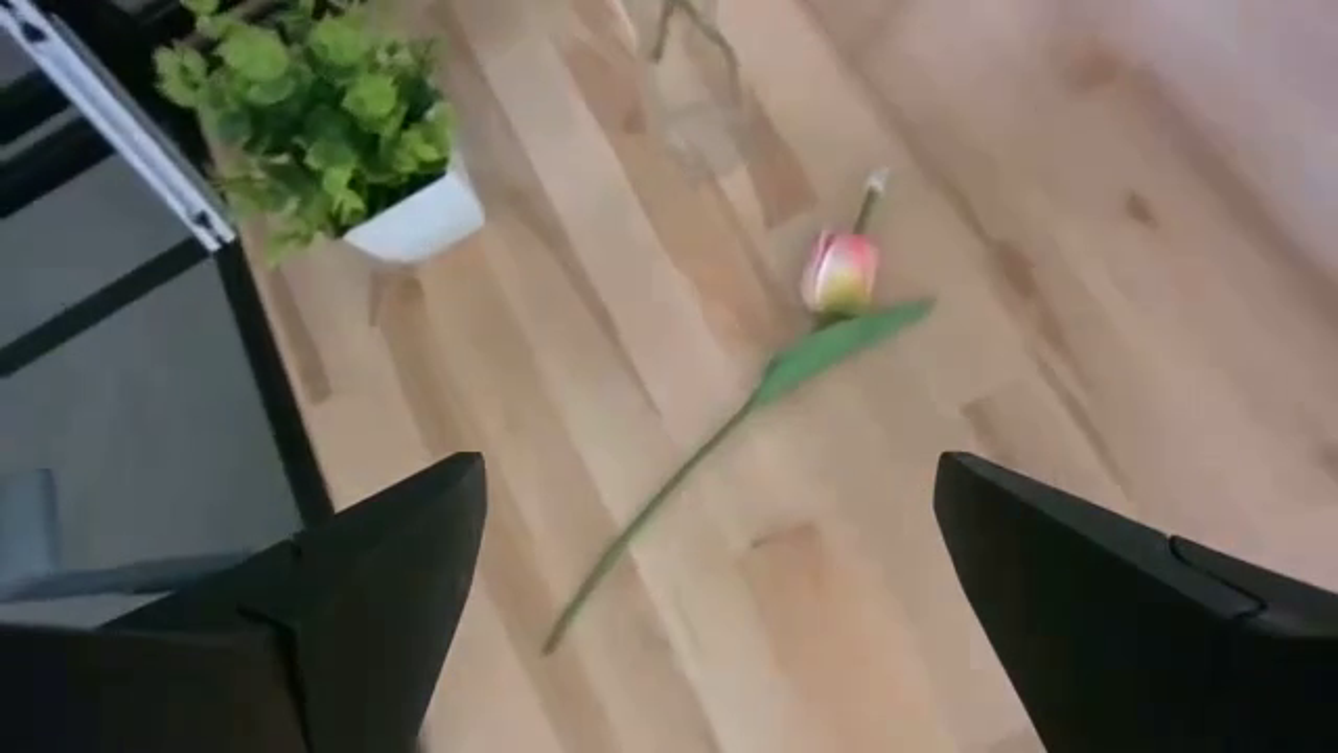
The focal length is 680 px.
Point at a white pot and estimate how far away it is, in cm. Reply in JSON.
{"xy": [433, 218], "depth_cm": 35.9}
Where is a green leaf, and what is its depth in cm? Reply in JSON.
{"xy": [839, 341], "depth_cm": 34.4}
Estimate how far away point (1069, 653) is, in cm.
7.9
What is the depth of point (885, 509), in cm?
33.2
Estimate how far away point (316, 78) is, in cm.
25.8
